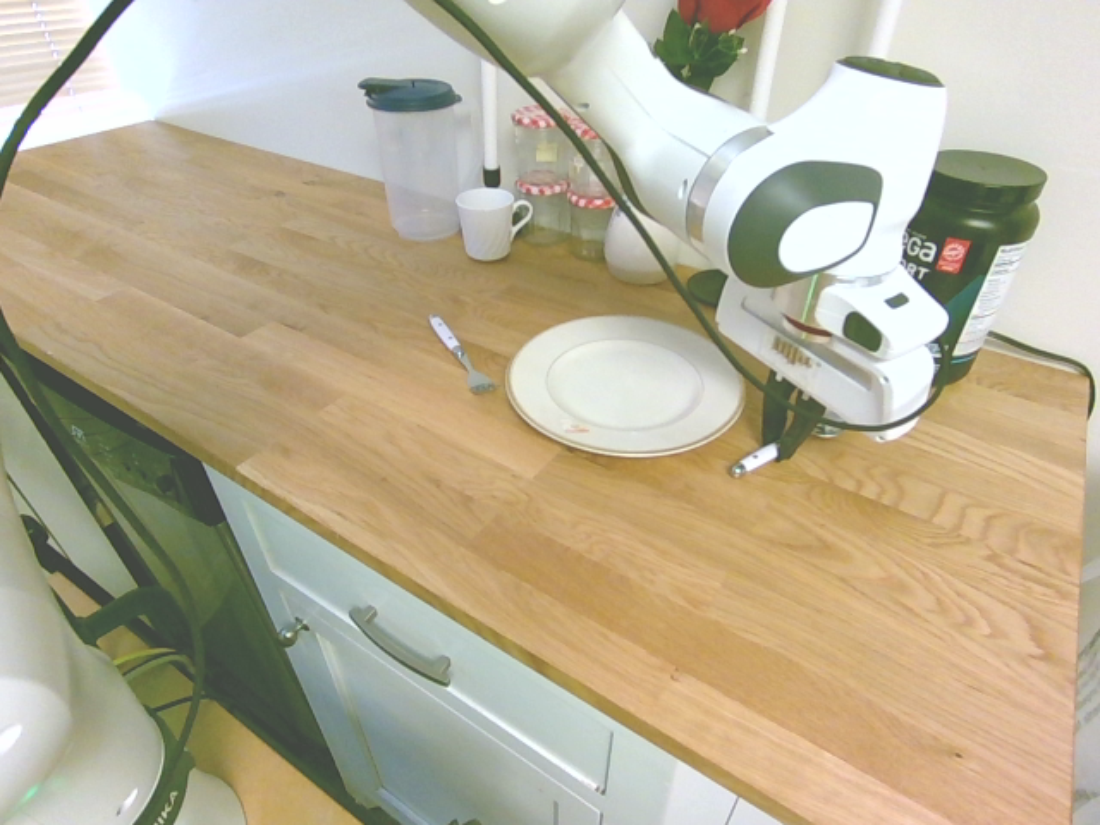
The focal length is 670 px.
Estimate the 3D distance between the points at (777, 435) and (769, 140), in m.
0.312
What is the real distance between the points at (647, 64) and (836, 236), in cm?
16.2
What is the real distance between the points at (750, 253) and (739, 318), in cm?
20.4
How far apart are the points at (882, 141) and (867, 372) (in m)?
0.172
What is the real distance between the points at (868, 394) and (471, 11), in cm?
39.4
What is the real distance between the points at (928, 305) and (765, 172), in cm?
18.5
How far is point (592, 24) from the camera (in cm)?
28.4
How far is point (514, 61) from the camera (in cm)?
29.8
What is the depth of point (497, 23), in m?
0.273
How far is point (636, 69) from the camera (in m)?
0.425
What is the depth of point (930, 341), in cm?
47.5
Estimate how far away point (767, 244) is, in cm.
40.4
